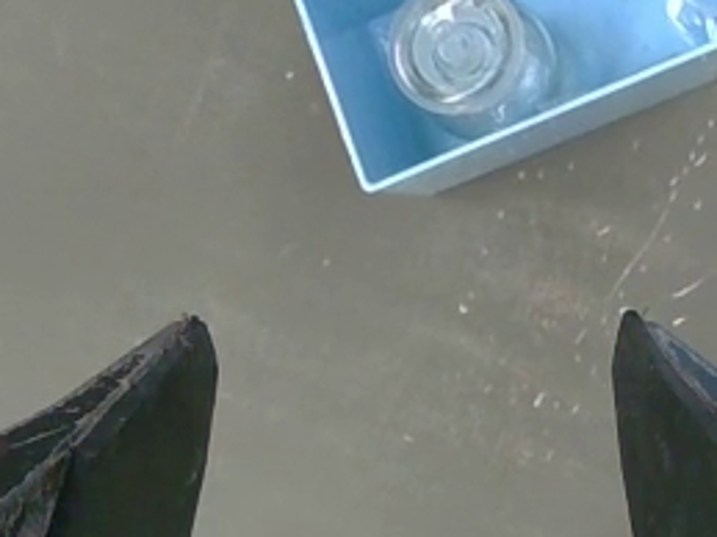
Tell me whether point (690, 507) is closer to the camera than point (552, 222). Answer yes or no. yes
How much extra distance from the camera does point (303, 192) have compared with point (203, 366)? 26.7 centimetres
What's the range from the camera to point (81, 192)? 44.5 centimetres
